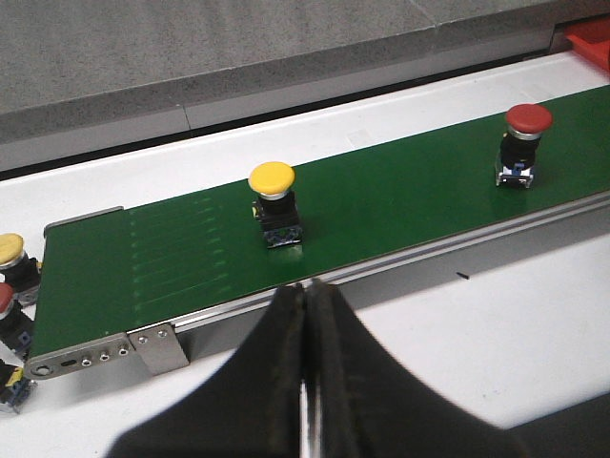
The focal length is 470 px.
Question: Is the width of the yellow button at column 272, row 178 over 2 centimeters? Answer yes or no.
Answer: Yes.

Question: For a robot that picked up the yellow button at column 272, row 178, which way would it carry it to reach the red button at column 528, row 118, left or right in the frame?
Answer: right

